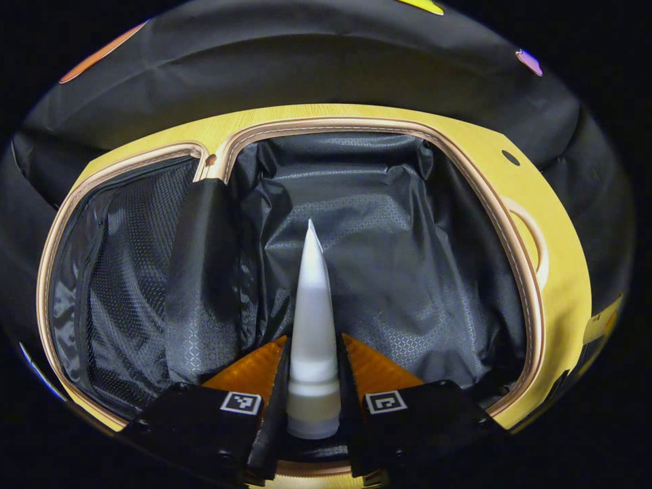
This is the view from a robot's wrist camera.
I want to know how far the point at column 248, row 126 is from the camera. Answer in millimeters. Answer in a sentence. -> From the lens, the point at column 248, row 126 is about 161 mm away.
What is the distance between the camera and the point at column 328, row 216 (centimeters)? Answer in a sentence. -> The point at column 328, row 216 has a depth from the camera of 19.3 cm.
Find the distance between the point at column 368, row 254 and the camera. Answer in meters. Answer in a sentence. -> The camera sees the point at column 368, row 254 at a depth of 0.183 m.
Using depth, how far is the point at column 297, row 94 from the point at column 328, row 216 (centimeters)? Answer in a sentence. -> The estimated distance from the point at column 328, row 216 to the point at column 297, row 94 is 29.8 cm.
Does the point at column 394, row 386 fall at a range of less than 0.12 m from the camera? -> yes
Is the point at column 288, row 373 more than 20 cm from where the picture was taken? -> no
